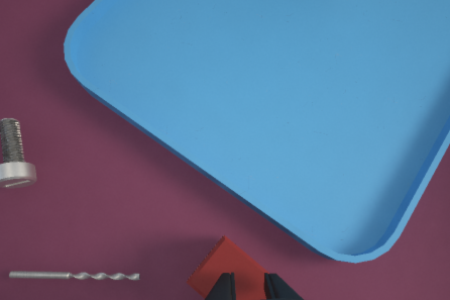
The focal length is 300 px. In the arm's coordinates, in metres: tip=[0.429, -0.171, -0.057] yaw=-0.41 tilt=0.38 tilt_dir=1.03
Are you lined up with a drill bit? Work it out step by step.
Drill bit: at (70, 275)
Where the gripper would land: (247, 279)
Error right in the picture: about -0.075 m
Error up in the picture: about -0.001 m
Picture right, in the arm's axes = (cos(yaw), sin(yaw)) = (cos(-0.41), sin(-0.41)) = (0.917, -0.399)
Picture up, in the arm's axes = (-sin(yaw), cos(yaw)) = (0.399, 0.917)
Move = error right * picture right + error up * picture up = -0.075 * (0.917, -0.399) + (-0.001) * (0.399, 0.917) = (-0.069, 0.029) m
New position = tip + move = (0.429, -0.171) + (-0.069, 0.029) = (0.360, -0.142) m
Length of the move = sqrt((-0.069)^2 + 0.029^2) = 0.075 m
Lined up (within 0.02 m)? 0.075 >= 0.02, so no
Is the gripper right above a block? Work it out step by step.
Block: at (230, 263)
Where the gripper would land: (247, 279)
Error right in the picture: about -0.007 m
Error up in the picture: about 0.006 m
Picture right, in the arm's axes = (cos(yaw), sin(yaw)) = (cos(-0.41), sin(-0.41)) = (0.917, -0.399)
Picture up, in the arm's axes = (-sin(yaw), cos(yaw)) = (0.399, 0.917)
Move = error right * picture right + error up * picture up = -0.007 * (0.917, -0.399) + 0.006 * (0.399, 0.917) = (-0.004, 0.008) m
New position = tip + move = (0.429, -0.171) + (-0.004, 0.008) = (0.425, -0.163) m
Length of the move = sqrt((-0.004)^2 + 0.008^2) = 0.009 m
Lined up (within 0.02 m)? 0.009 < 0.02, so yes
